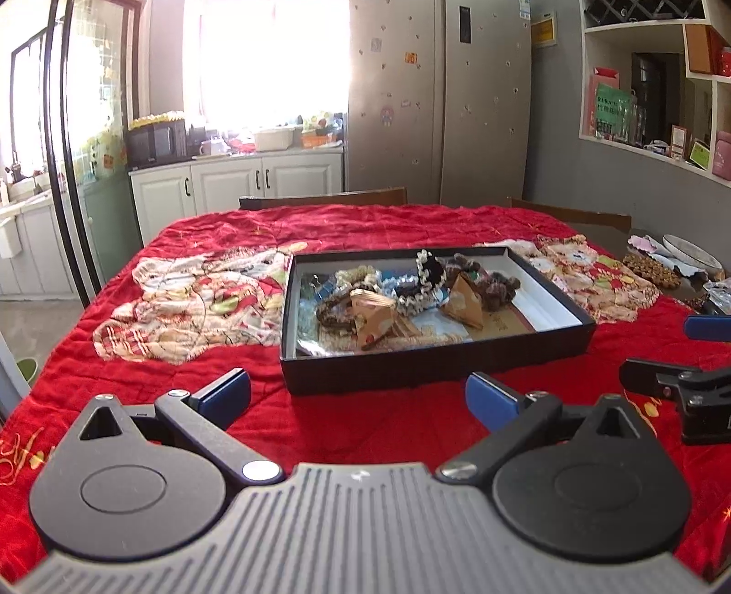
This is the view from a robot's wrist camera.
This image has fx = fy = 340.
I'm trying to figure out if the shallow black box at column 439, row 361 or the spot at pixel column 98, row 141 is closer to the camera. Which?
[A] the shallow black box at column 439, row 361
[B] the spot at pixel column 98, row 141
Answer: [A]
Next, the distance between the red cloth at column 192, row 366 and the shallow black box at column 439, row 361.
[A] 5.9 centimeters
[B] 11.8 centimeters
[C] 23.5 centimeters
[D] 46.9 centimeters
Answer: [C]
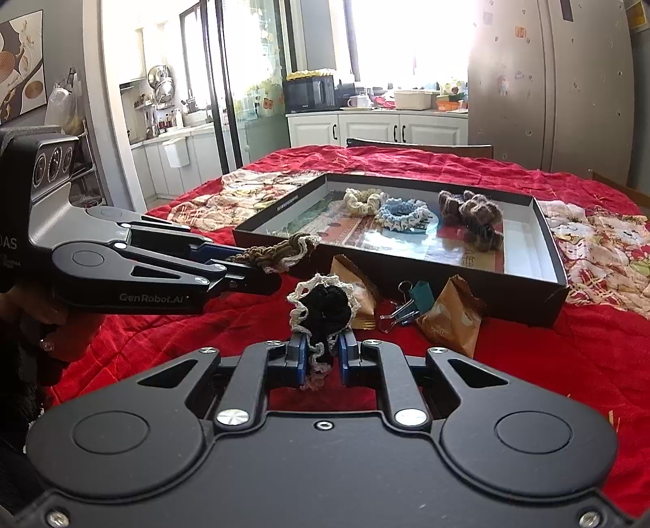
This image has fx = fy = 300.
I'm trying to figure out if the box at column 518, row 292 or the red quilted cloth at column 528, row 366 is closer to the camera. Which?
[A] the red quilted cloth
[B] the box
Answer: [A]
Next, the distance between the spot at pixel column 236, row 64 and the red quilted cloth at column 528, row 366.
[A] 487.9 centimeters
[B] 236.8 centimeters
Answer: [B]
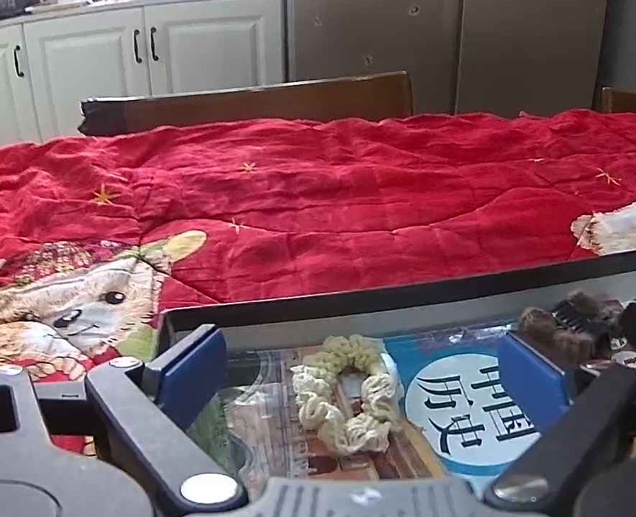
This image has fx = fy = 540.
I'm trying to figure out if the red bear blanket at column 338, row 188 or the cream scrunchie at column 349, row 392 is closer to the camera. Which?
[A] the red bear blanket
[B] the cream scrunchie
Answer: [B]
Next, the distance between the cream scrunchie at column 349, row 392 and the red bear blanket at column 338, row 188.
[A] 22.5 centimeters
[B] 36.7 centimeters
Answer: [A]
